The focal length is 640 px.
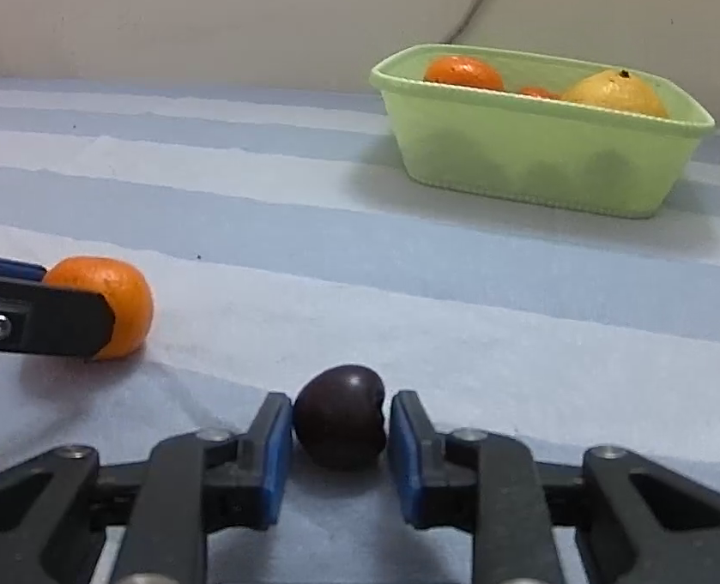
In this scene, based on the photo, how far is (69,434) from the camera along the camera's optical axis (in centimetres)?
15.6

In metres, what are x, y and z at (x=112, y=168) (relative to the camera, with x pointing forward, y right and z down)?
(0.318, -0.132, -0.065)

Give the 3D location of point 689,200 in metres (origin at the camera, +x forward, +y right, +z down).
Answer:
(0.313, 0.180, -0.048)

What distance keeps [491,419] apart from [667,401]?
0.056 meters

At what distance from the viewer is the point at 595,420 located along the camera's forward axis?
0.553 feet

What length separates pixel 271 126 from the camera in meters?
0.388

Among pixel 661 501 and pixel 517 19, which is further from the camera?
pixel 517 19

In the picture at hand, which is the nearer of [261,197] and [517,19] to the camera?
[261,197]

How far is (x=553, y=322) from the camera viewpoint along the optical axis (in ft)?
0.687

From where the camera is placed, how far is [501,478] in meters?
0.085

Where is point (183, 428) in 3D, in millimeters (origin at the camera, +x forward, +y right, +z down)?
(162, -47, 36)

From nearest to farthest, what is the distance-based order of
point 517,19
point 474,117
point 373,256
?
point 373,256
point 474,117
point 517,19

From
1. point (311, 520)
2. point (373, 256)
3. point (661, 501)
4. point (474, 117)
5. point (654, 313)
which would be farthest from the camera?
point (474, 117)

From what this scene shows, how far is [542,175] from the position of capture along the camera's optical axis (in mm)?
282

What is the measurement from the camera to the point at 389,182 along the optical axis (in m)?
0.313

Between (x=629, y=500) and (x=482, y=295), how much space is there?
0.154 m

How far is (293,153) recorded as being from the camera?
0.343 metres

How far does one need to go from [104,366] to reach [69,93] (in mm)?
388

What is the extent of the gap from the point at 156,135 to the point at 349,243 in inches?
7.10

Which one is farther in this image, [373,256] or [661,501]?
[373,256]

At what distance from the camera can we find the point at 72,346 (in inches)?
6.12

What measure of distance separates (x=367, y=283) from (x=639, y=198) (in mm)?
145

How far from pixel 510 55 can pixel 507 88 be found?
0.023 meters
